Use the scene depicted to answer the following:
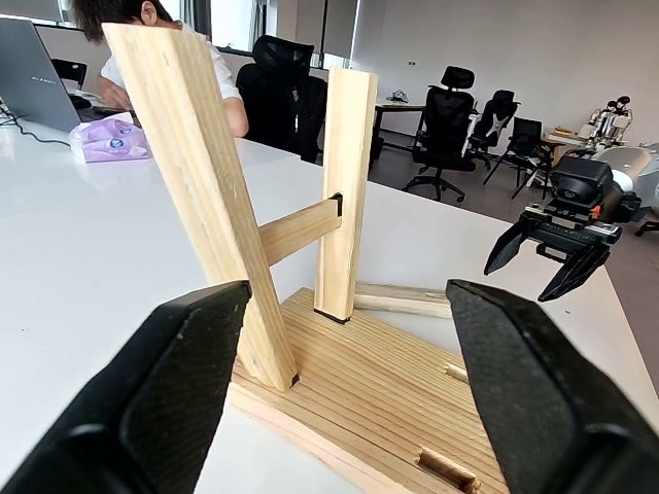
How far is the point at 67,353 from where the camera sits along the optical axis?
0.25 m

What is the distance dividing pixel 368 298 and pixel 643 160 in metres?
0.32

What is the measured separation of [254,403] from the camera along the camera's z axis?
8.81 inches

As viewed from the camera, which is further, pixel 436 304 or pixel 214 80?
pixel 436 304

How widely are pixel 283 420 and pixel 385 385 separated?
82 millimetres

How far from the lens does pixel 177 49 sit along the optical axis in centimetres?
10.8

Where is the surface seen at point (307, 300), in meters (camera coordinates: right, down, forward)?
(-0.034, 0.034, 0.322)

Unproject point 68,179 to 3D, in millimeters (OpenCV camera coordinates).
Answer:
(-464, -150, 532)

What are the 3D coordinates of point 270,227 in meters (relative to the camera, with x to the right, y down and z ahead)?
(-0.045, -0.025, 0.199)

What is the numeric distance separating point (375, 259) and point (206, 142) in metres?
0.36

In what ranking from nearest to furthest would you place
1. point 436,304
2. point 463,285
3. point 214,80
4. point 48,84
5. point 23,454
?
point 463,285 → point 214,80 → point 23,454 → point 436,304 → point 48,84

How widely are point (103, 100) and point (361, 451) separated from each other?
1.36m

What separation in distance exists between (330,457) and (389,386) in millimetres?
68

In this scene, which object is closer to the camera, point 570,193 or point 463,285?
point 463,285

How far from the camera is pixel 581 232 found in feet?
0.98

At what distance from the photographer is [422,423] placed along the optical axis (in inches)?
8.82

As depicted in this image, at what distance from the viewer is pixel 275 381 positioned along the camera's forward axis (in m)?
0.22

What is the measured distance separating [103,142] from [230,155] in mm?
657

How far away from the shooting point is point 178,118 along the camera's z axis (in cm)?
12.1

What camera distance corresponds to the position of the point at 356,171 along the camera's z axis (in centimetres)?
25.3

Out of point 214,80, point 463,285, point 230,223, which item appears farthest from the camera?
point 230,223

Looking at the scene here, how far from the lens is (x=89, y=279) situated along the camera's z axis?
33.3 cm
